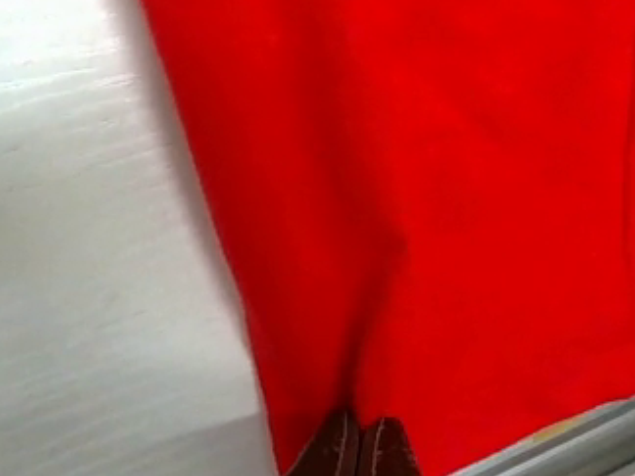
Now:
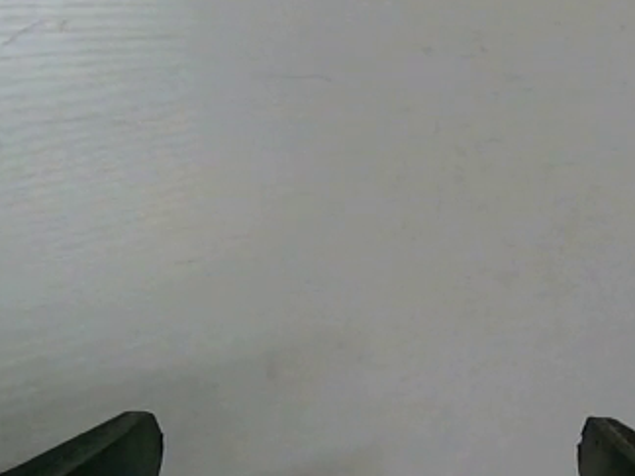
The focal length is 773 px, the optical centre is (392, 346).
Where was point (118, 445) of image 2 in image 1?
on the gripper
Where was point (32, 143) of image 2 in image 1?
out of view
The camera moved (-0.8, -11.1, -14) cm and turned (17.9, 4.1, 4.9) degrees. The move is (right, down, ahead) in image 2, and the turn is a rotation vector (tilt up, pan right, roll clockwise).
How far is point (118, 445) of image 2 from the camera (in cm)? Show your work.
Same point in image 1: it moves with the camera, so can't triangulate
Estimated depth: about 13.1 cm
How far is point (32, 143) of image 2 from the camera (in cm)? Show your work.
Same point in image 1: out of view, so can't triangulate
Estimated depth: about 19.5 cm
